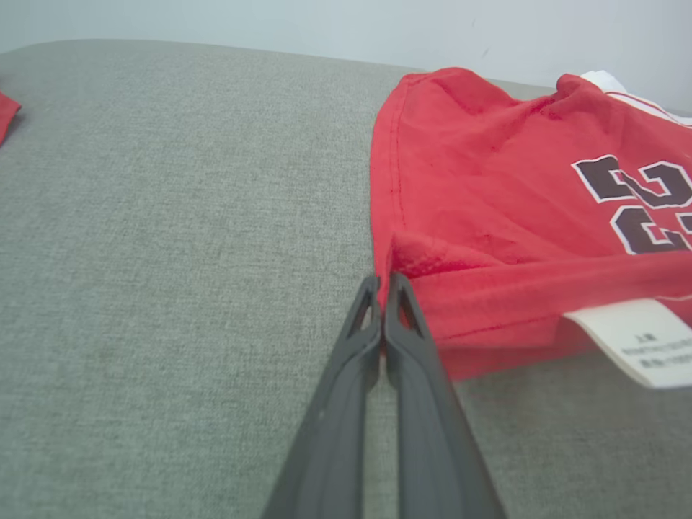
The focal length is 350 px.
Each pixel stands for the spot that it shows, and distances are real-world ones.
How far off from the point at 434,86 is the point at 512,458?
266 millimetres

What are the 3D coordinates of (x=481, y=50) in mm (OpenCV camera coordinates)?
(215, -332, 543)

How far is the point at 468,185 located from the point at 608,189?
10.0 cm

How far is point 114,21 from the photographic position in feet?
1.694

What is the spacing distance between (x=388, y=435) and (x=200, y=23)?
605 mm

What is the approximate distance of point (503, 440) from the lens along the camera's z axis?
0.418 ft

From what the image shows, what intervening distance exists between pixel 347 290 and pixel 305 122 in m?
0.143

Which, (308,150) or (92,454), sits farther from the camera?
(308,150)

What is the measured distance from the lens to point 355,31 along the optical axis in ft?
1.737

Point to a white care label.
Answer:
(652, 342)

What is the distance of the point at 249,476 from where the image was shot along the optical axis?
0.393ft

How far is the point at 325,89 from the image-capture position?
0.967 feet

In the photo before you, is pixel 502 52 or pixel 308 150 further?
pixel 502 52

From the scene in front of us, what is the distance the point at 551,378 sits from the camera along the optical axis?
142 millimetres

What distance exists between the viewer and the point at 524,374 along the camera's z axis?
0.467ft

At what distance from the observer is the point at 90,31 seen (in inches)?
20.55

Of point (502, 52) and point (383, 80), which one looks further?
point (502, 52)

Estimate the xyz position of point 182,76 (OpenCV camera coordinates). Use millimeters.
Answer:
(-131, -149, 299)
